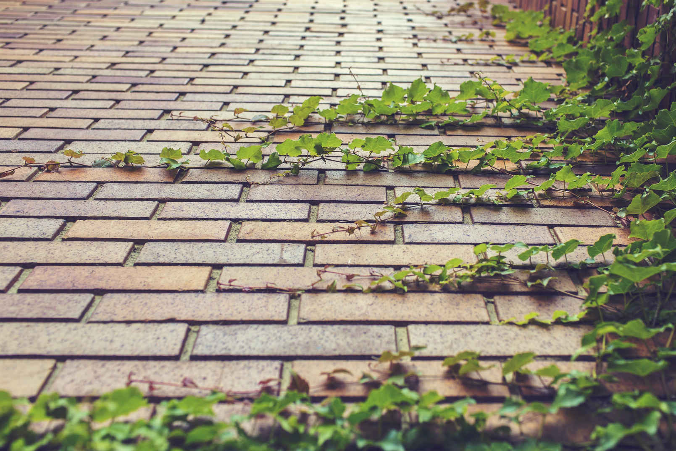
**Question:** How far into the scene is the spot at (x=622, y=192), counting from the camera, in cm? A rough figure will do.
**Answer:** Depth: 105 cm.

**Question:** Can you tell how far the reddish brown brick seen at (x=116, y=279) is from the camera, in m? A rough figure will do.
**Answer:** It's 0.86 m away.

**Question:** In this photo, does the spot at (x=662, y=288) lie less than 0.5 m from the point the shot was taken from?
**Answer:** no

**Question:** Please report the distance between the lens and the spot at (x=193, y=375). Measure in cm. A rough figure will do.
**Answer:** I'd estimate 75 cm.

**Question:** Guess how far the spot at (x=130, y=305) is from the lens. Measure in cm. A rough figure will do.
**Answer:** Somewhere near 83 cm.

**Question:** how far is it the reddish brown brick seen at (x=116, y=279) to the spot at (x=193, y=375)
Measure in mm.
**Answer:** 183 mm

